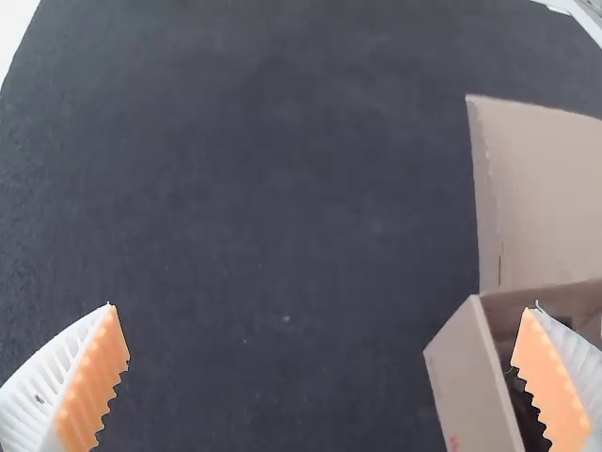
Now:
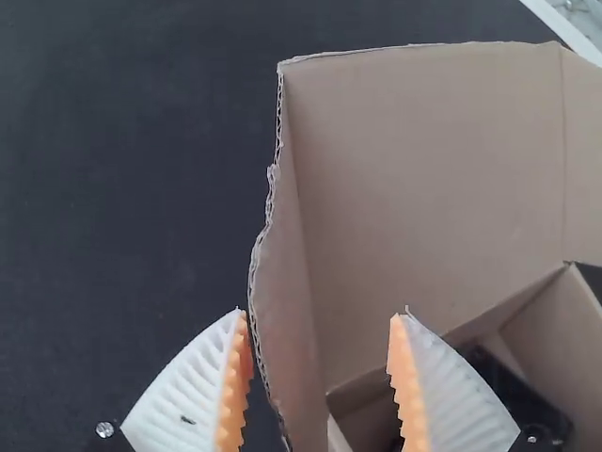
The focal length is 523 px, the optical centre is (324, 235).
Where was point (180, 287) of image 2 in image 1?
[370, 235]
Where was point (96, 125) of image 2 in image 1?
[313, 108]
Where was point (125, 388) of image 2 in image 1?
[316, 292]
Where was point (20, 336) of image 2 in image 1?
[232, 238]
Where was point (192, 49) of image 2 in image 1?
[390, 73]
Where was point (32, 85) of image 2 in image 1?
[255, 62]
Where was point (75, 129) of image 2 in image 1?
[296, 106]
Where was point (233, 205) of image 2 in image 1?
[415, 192]
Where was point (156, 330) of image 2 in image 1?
[348, 259]
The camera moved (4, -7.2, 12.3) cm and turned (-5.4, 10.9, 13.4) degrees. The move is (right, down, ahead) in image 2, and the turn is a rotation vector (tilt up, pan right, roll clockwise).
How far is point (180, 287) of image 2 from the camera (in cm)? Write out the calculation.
Match in image 1: (370, 235)
Lens distortion: too large to triangulate
Depth by eye ≈ 31.2 cm
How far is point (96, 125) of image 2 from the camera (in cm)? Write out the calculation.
Match in image 1: (313, 108)
Lens distortion: too large to triangulate
Depth by eye ≈ 37.0 cm
